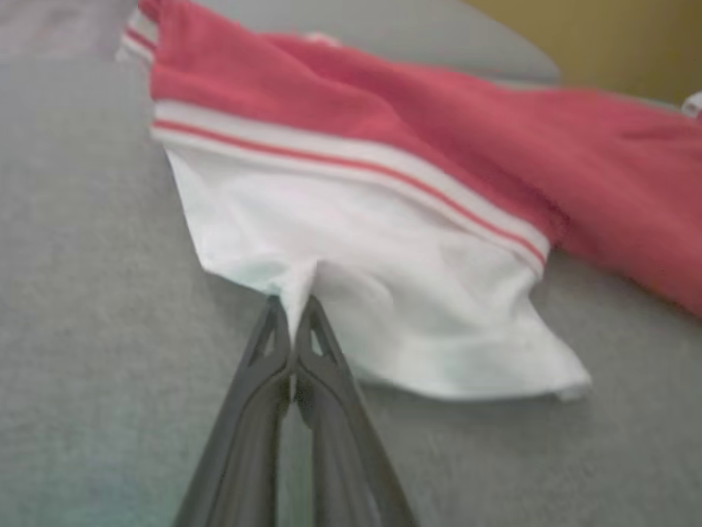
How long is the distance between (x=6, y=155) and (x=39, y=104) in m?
0.055

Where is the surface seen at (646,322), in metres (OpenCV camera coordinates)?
(0.115, 0.024, 0.167)

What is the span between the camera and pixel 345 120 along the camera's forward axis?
15.1 cm

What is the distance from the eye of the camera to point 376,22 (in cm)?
54.3

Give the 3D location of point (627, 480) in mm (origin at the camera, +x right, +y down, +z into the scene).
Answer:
(81, 64, 122)

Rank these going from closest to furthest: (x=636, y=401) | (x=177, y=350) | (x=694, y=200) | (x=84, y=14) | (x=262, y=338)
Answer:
(x=262, y=338) < (x=177, y=350) < (x=636, y=401) < (x=694, y=200) < (x=84, y=14)

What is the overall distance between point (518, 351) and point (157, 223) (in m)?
0.131

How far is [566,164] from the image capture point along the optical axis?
0.502ft

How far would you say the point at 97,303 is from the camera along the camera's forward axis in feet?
0.371

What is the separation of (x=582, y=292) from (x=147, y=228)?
17.3 centimetres

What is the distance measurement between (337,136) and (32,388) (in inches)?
5.08

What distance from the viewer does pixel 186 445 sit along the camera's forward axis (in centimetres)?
9.4

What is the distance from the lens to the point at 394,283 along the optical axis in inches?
4.80

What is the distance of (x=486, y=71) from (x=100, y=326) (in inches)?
23.22

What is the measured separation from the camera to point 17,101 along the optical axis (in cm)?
18.6

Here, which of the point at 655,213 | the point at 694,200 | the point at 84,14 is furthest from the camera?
the point at 84,14

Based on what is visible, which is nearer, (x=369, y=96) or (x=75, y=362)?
(x=75, y=362)

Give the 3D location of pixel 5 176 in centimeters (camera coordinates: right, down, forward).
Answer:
(-14.4, -3.7, 14.2)

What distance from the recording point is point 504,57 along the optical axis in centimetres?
58.4

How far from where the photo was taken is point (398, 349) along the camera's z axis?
0.389ft

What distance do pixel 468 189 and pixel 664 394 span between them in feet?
0.321

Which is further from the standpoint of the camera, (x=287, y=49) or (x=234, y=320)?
(x=287, y=49)
